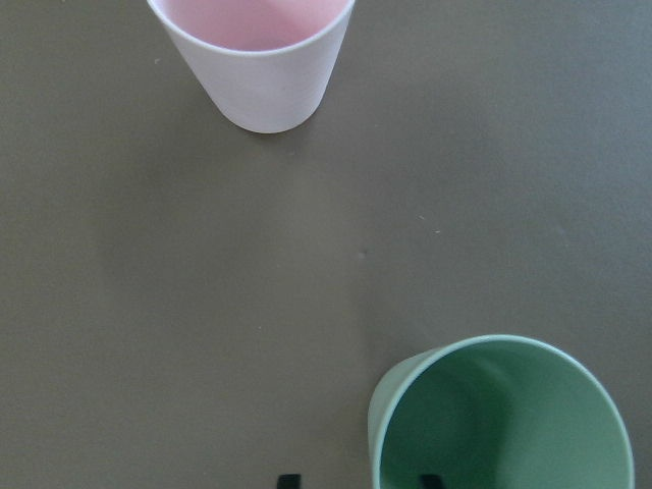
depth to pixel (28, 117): 23.3cm
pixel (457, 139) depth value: 24.3cm
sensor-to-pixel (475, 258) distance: 23.2cm
